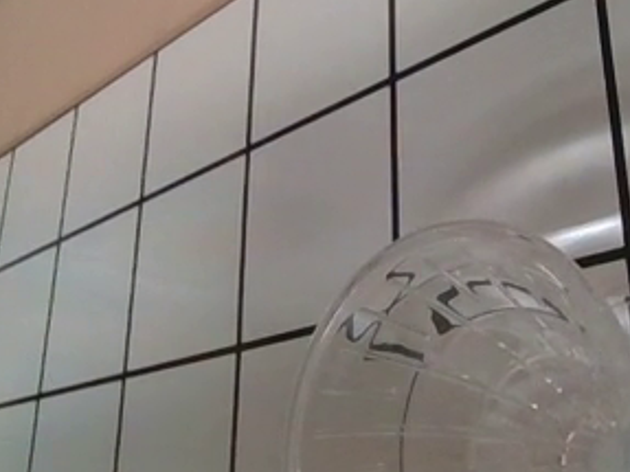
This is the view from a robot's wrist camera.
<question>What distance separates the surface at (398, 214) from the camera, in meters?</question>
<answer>0.345m</answer>
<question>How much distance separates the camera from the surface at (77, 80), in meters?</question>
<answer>0.580m</answer>
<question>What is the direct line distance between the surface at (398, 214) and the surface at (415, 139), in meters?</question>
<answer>0.031m</answer>
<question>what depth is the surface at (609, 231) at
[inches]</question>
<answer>10.6in</answer>
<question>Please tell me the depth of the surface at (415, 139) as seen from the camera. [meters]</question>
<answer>0.347m</answer>
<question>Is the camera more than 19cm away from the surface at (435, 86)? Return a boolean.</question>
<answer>True</answer>
